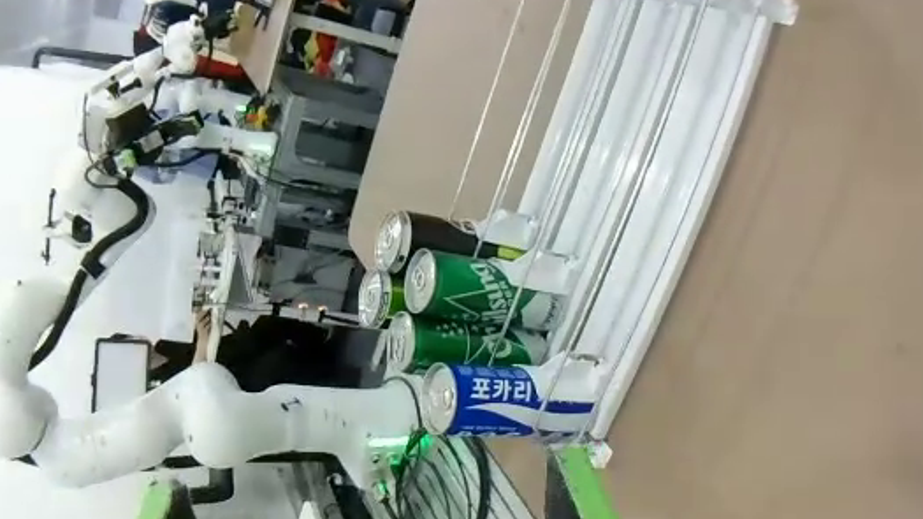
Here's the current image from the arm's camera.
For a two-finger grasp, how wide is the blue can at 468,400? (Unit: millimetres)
49
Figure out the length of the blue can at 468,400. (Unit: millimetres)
135
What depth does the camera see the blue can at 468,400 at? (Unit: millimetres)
434
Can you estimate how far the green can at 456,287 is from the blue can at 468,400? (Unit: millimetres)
95
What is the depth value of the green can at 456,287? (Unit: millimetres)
488
